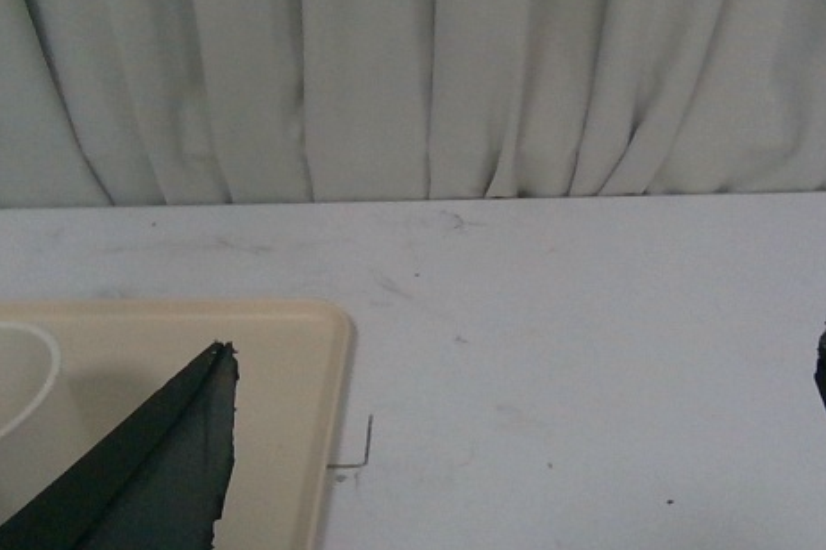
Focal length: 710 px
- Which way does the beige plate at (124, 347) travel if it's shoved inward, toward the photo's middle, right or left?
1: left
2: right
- 2
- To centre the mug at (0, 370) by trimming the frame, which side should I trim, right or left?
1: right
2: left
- 1
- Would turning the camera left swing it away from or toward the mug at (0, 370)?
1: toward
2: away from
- 1
